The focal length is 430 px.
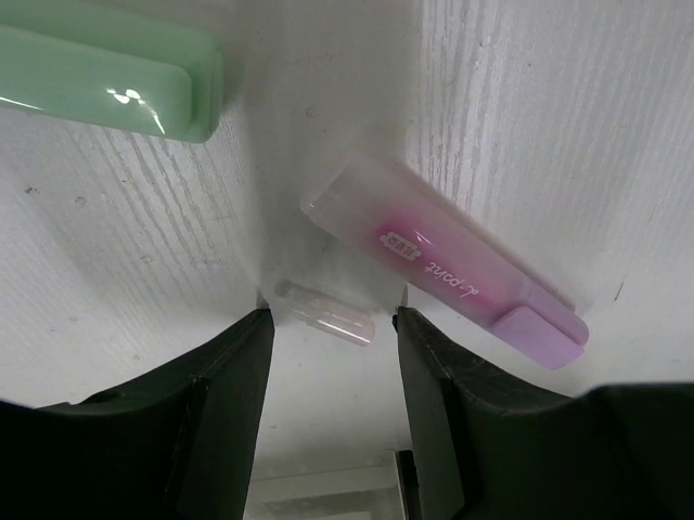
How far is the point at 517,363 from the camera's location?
0.181 metres

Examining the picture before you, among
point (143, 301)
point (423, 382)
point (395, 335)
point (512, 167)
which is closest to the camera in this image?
point (423, 382)

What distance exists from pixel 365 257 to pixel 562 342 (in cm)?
7.6

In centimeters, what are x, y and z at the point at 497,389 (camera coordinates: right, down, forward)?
(2.6, 2.2, 7.5)

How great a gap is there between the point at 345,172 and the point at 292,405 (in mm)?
123

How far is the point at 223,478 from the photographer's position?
0.298ft

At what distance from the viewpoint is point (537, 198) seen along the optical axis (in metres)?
0.124

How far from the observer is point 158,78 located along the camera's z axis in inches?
3.15

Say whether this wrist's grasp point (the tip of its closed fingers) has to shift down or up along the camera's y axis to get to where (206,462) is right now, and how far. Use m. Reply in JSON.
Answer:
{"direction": "down", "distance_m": 0.021}

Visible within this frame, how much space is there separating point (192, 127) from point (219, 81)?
1.1 cm

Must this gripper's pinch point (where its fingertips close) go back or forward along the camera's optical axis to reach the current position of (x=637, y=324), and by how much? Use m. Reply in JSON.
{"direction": "forward", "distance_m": 0.019}

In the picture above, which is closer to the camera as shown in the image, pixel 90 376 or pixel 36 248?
pixel 36 248

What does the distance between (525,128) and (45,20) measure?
0.106 meters

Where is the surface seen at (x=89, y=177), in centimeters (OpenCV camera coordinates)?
(-6.8, -2.3, 10.9)

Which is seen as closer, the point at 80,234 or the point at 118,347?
the point at 80,234

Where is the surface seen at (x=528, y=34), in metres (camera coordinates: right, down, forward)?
(0.040, -0.052, 0.094)

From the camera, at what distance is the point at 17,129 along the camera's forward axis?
3.92 inches

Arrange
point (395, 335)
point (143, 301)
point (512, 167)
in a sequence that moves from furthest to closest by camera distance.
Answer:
point (395, 335)
point (143, 301)
point (512, 167)

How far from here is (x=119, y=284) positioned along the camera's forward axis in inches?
5.29

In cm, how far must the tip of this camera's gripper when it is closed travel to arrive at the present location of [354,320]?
0.9

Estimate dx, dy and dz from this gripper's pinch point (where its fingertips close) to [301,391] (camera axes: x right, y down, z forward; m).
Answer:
(-0.015, 0.038, 0.033)

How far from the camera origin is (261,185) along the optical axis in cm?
11.5

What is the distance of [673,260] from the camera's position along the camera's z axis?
5.74 inches

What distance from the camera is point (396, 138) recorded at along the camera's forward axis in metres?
0.108

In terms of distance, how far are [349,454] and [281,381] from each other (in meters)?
0.077

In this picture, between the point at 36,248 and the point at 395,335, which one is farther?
the point at 395,335

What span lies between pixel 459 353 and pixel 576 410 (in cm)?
6.1
